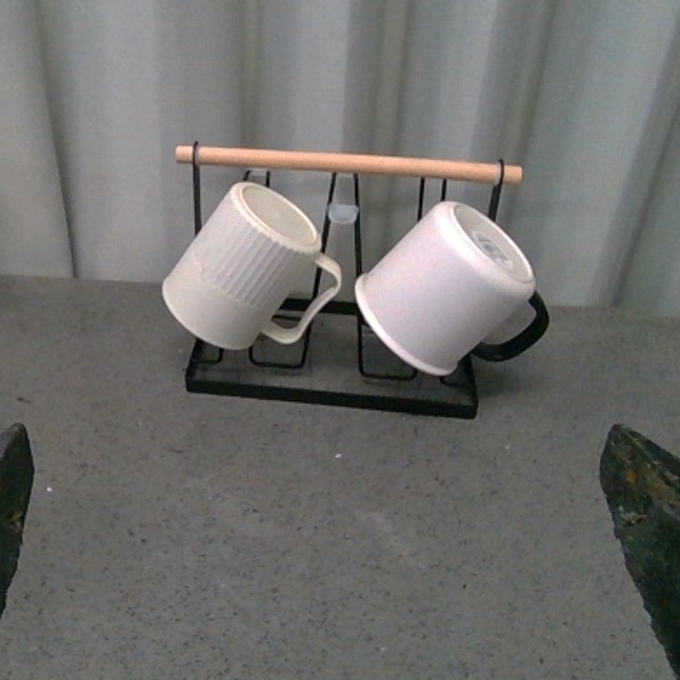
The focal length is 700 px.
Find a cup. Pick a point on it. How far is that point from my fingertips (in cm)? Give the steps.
Where the fingertips would meet: at (300, 442), depth ~ 10.0 cm
Cup: at (258, 244), depth ~ 45.7 cm
Forward = object depth - fingertip depth = 45.7 - 10.0 = 35.7 cm
Right of the fingertips ~ 0.0 cm
Down from the fingertips ~ -5.0 cm
Total distance = sqrt(forward**2 + right**2 + down**2) = sqrt(35.7**2 + 0.0**2 + (-5.0)**2) = 36.0 cm
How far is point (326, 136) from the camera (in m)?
0.60
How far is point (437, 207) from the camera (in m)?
0.46
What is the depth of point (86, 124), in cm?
62.5
